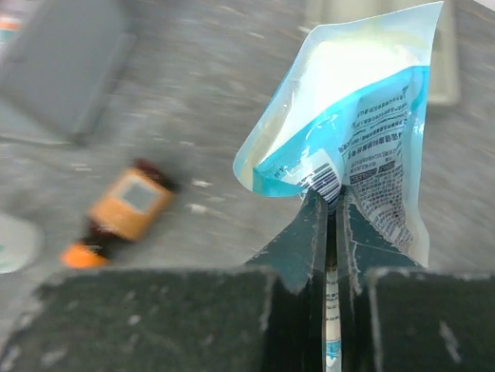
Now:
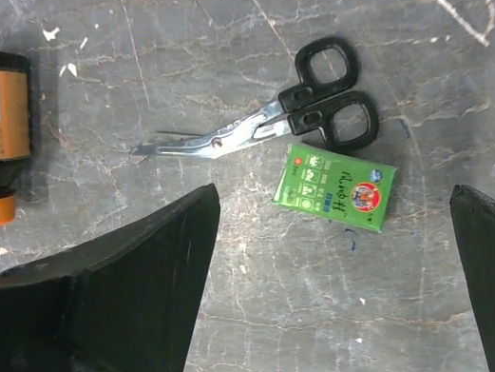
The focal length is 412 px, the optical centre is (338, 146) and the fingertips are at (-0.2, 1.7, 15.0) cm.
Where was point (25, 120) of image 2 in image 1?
[151, 220]
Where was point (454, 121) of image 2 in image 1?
out of view
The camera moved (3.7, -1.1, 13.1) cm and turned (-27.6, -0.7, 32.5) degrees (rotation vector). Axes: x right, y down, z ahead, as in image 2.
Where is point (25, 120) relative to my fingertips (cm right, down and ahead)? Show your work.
In image 1: (151, 220)
Lens distortion: small
With the camera's turn undone = (151, 220) rotated by (27.6, 0.7, -32.5) degrees = (174, 115)
Parallax in x = 174 − 25 = 149 px
Pixels from centre = 174 − 338 = -164 px
Depth = (focal length × move right − pixels from centre × move ahead) ÷ parallax = (412 × 3.7 − (-164) × 13.1) ÷ 149 = (1524.4 − (-2148.4)) ÷ 149 = 3672.8 ÷ 149 = 24.6 cm
Right of the camera ≈ -18.9 cm
Down from the camera ≈ -1.6 cm
From the fingertips = (right, down, depth) − fingertips = (-18.9, -1.6, 24.6) − (-0.2, 1.7, 15.0) = (-18.7, -3.3, 9.6) cm
Between the fingers? no
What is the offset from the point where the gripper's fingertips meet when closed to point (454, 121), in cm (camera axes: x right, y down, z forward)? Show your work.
In image 1: out of view, so can't triangulate
Depth ≈ 22.1 cm
Right of the camera = (x − centre x) × depth ÷ focal length = (454 − 338) × 22.1 ÷ 412 = 6.2 cm
Down from the camera = (y − centre y) × depth ÷ focal length = (121 − 146) × 22.1 ÷ 412 = -1.3 cm
From the fingertips = (right, down, depth) − fingertips = (6.2, -1.3, 22.1) − (-0.2, 1.7, 15.0) = (6.4, -3.0, 7.1) cm
Between the fingers? no
